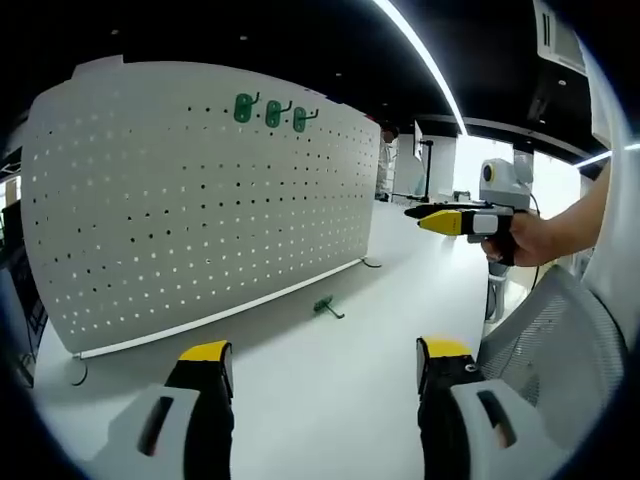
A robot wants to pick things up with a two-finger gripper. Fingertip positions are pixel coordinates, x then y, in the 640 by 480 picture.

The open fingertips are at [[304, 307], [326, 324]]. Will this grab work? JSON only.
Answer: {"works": false, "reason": "misses"}

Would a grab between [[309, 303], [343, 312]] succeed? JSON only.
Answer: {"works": true}

